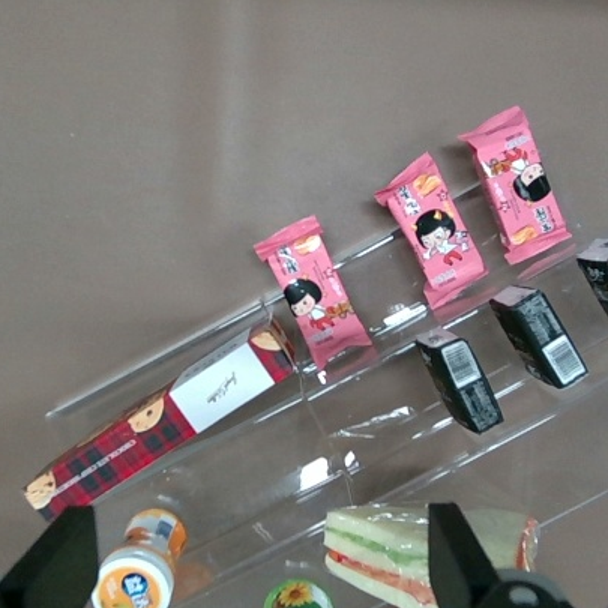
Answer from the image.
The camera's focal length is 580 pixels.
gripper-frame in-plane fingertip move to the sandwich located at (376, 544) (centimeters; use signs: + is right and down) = (5.7, 13.0)
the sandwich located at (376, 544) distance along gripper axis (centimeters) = 21.4
